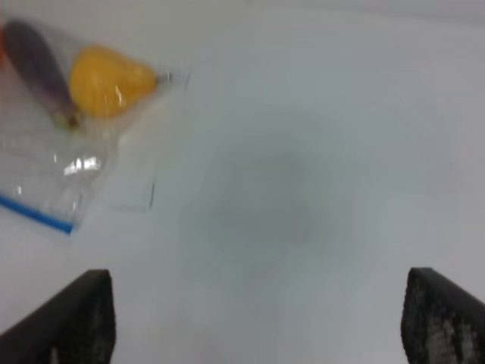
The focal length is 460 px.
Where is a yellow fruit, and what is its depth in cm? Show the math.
Position in the image: (108, 81)
Opposite edges: (95, 117), (123, 56)
Apparent span = sqrt((123 - 95)**2 + (117 - 56)**2) = 67 px
Actual span ~ 7.3 cm
Distance = focal length * actual span / apparent span = 460 * 7.3 / 67 = 50.1 cm
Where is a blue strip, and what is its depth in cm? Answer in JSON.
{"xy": [7, 202], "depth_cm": 44.7}
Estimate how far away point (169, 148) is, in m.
0.49
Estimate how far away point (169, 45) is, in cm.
59.6
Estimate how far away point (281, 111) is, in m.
0.53
